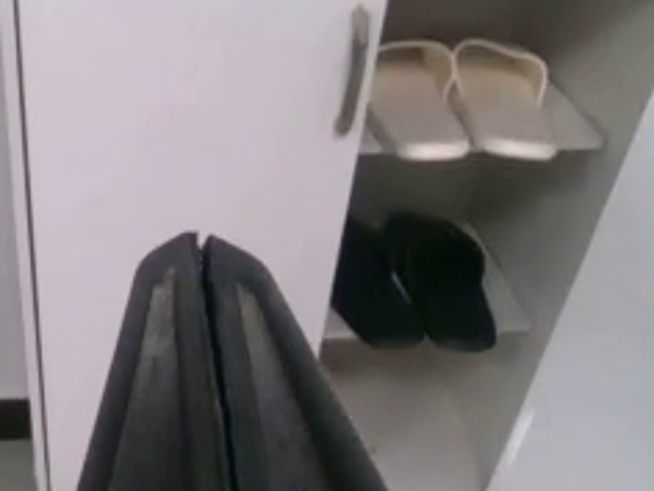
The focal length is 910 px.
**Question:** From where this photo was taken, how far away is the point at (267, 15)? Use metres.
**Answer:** 0.60 metres

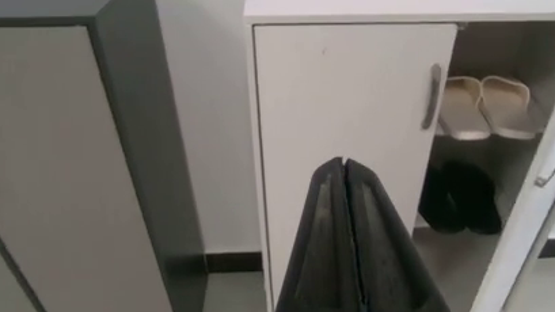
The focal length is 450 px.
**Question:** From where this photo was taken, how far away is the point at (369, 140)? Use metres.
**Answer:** 0.60 metres

